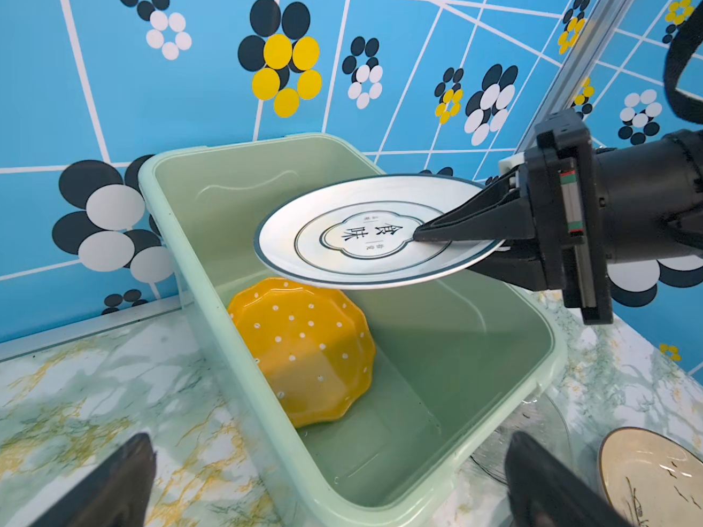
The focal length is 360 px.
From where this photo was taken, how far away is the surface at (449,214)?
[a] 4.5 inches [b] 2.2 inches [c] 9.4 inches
c
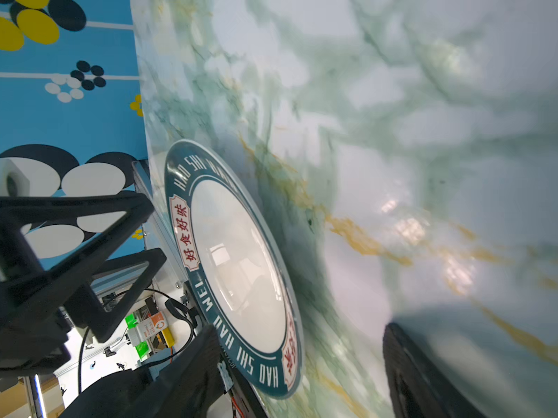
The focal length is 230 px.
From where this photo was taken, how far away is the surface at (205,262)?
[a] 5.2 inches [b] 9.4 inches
b
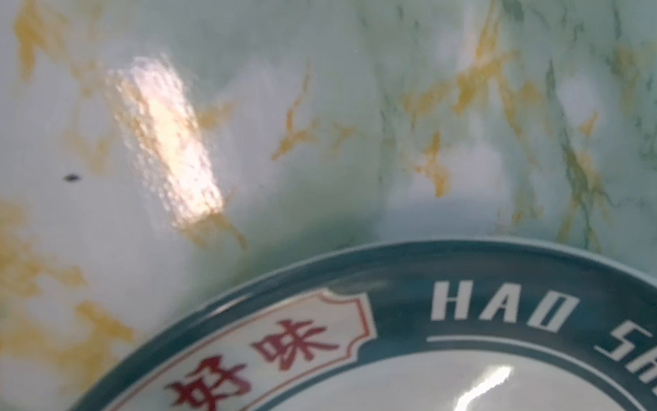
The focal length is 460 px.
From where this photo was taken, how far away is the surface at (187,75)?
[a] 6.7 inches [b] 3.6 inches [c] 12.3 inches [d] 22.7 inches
b
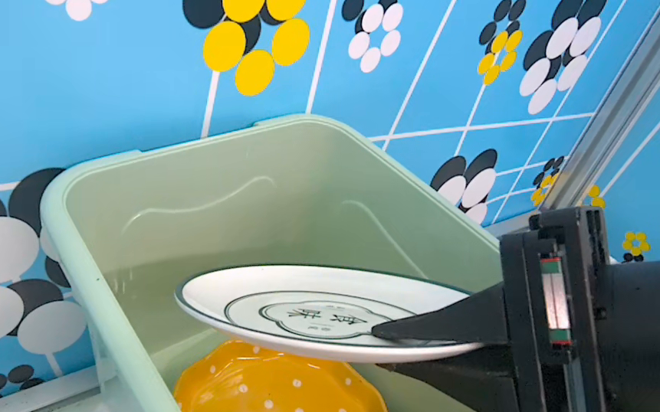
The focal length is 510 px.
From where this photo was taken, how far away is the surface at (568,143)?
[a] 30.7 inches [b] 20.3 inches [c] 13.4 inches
a
